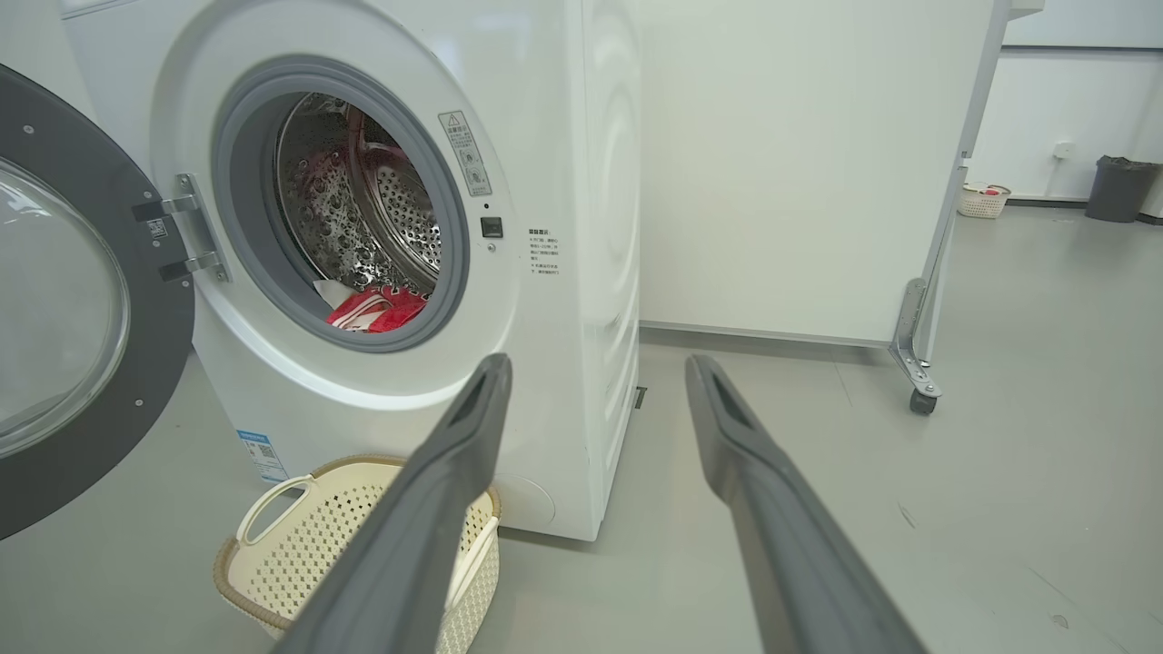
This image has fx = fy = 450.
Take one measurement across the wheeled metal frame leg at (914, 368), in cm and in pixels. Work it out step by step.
True size ~ 25.5 cm
Opposite edges: (905, 293), (920, 413)
Size in the image = sqrt((920 - 905)**2 + (413 - 293)**2) = 121 px
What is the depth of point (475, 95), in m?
0.38
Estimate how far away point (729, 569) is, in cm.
59.2
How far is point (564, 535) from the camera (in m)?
0.62
